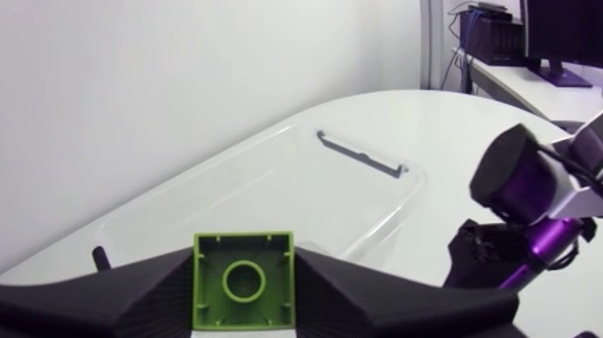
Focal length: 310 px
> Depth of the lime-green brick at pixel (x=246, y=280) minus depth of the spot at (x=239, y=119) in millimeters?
-635
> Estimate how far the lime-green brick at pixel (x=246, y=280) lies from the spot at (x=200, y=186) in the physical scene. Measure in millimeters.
238
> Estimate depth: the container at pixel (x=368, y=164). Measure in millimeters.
341
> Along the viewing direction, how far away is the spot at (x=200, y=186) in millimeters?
316
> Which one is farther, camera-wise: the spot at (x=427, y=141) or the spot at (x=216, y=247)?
spot at (x=427, y=141)
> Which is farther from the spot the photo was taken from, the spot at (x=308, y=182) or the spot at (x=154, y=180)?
spot at (x=154, y=180)
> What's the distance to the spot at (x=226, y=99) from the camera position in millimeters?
685
